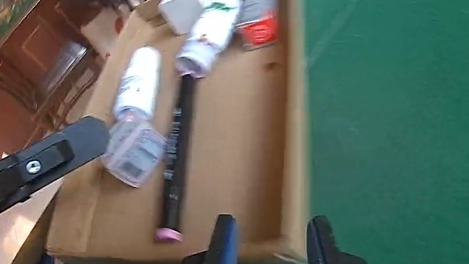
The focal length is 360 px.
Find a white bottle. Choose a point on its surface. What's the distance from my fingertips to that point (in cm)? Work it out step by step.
Where the fingertips would meet: pixel (271, 231), depth ≈ 12.9 cm
White bottle: pixel (211, 33), depth ≈ 28.9 cm
Ahead = object depth − fingertip depth = 28.9 − 12.9 = 16.0 cm
Right of the fingertips ≈ -4.9 cm
Down from the fingertips ≈ -11.9 cm
Total distance = √(ahead² + right² + down²) = √(16.0² + (-4.9)² + (-11.9)²) = 20.5 cm
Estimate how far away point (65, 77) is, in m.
1.45
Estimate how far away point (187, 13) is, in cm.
33.4
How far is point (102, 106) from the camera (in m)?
0.33
